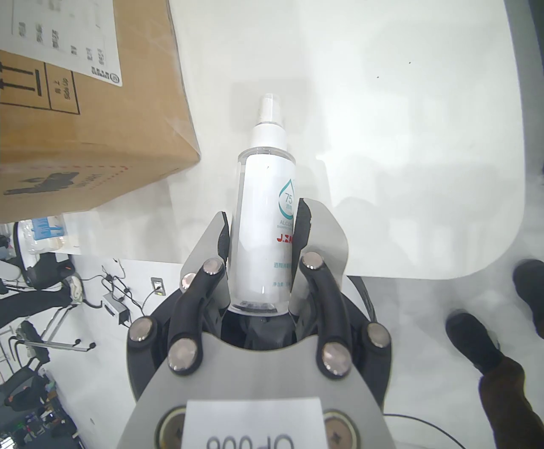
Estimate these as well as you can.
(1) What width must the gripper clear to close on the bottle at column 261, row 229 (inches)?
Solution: 1.3
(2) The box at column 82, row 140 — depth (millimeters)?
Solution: 117
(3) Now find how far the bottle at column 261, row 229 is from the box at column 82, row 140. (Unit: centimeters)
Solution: 12.1
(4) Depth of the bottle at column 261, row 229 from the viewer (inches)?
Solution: 4.2
